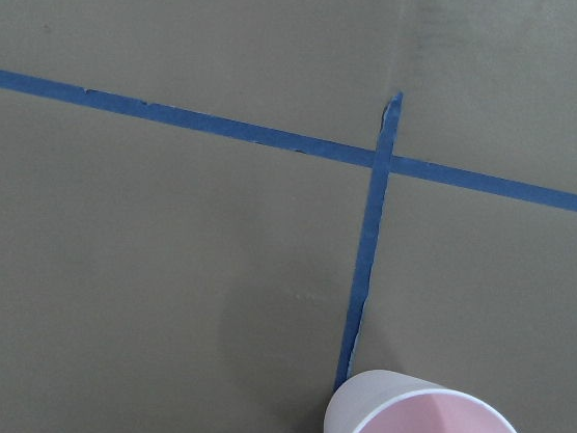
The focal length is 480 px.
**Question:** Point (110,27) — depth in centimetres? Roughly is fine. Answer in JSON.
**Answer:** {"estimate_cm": 27}

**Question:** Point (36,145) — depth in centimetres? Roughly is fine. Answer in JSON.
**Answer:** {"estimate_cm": 26}

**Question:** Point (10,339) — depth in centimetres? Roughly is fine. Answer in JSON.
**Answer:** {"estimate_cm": 25}

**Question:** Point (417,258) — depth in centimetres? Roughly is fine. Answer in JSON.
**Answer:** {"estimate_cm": 27}

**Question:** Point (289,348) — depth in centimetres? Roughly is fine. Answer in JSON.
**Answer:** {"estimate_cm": 26}

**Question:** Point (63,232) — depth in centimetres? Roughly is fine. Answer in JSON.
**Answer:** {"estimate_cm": 25}

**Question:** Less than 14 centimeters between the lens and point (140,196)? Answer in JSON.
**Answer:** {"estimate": false}

